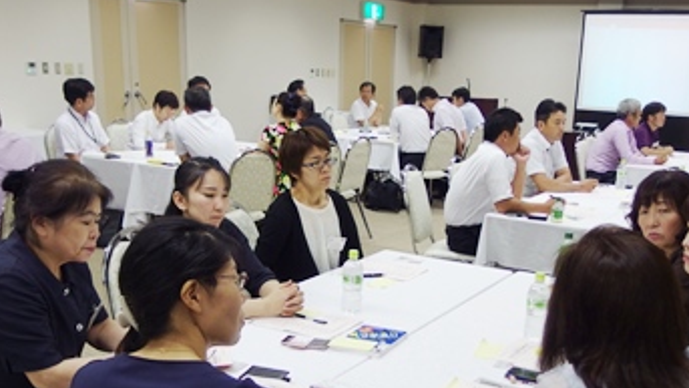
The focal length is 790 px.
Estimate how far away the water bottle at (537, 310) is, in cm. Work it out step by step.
Edges: (542, 272), (530, 340)
True size ≈ 20.8 cm
Apparent size = √((542 − 530)² + (340 − 272)²) = 69 px
Depth = focal length × true size / apparent size = 790 × 20.8 / 69 = 238.1 cm
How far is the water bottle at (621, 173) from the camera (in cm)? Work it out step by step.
Edges: (624, 159), (619, 187)
True size ≈ 19.9 cm
Apparent size = √((624 − 619)² + (187 − 159)²) = 28 px
Depth = focal length × true size / apparent size = 790 × 19.9 / 28 = 561.5 cm
